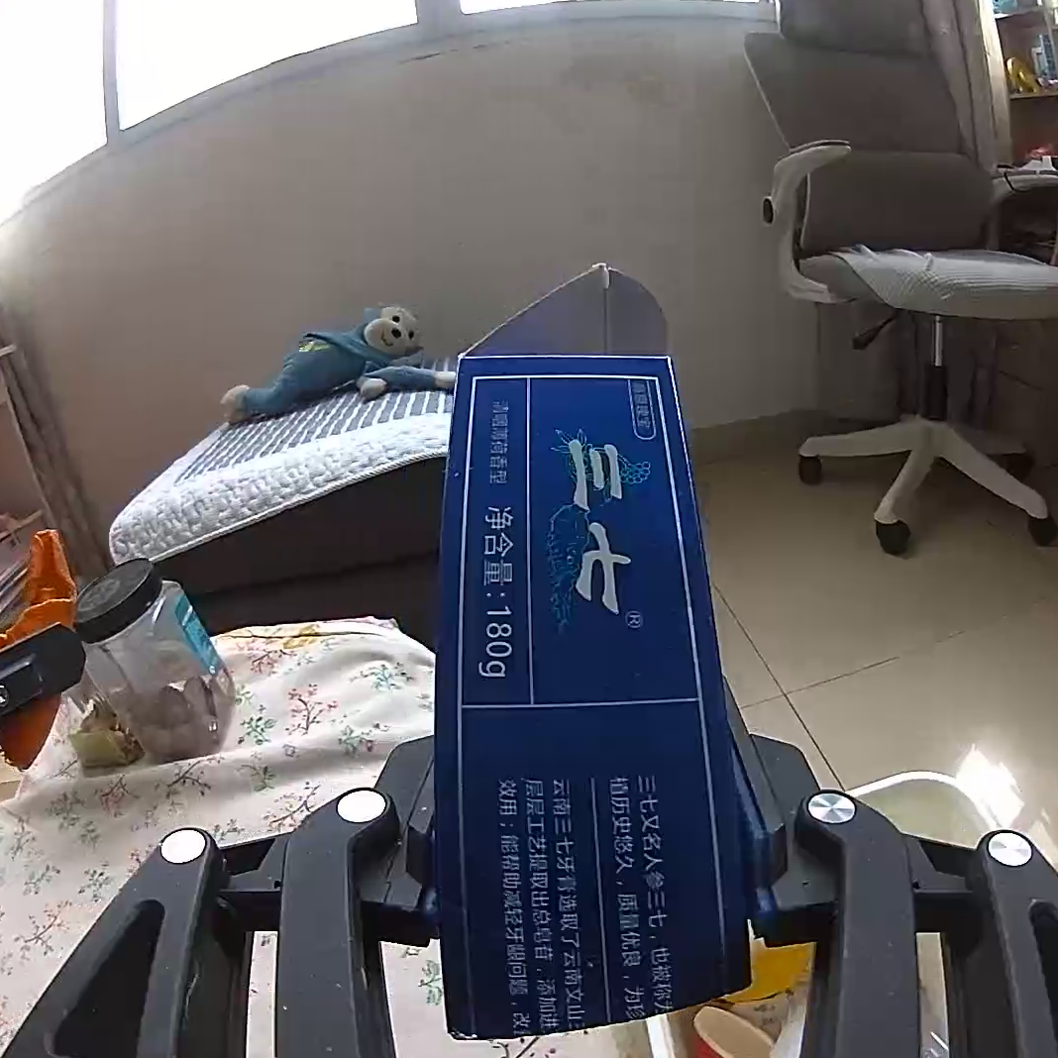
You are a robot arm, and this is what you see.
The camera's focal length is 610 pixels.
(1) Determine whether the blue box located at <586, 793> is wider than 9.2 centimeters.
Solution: no
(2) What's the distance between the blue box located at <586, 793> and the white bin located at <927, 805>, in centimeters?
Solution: 33.6
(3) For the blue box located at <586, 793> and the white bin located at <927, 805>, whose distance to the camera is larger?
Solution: white bin
